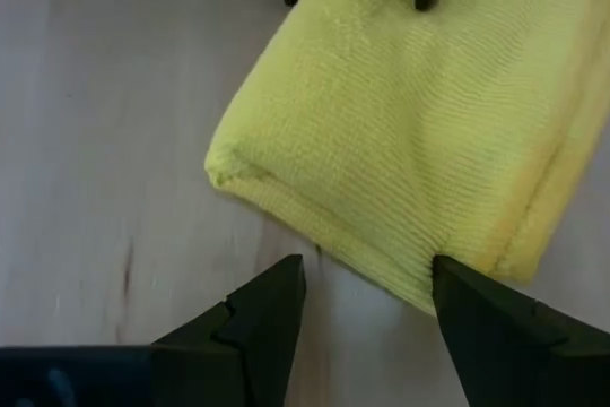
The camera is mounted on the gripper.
> I'm aiming for the yellow towel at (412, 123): left or right from here?
Right.
> How far away does the yellow towel sit from the point where this was shot? A rough figure will do.
Depth: 10 cm.
> Robot, how far up or down in your own frame do you need to shift to line up with the yellow towel? A rough figure will do.
Offset is 4 cm up.
